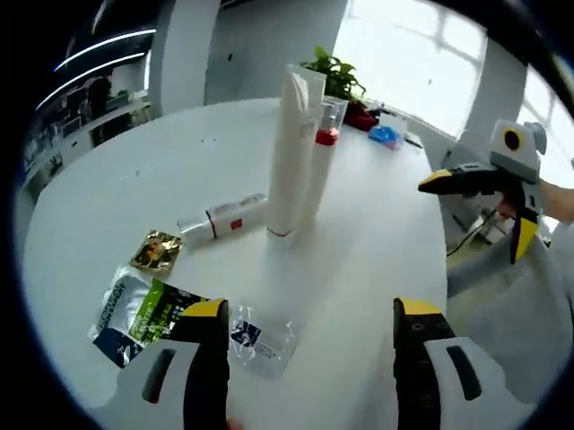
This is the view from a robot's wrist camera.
point column 348, row 94 camera distance = 0.776 m
farther object (point column 383, row 227 | point column 327, row 66) = Point column 327, row 66
nearer to lens (point column 350, row 220 / point column 276, row 184) = Point column 276, row 184
point column 230, row 368 z-depth = 0.115 m
direct distance point column 383, row 227–point column 276, row 184 = 0.207 m
point column 212, row 231 depth estimate = 0.200 m
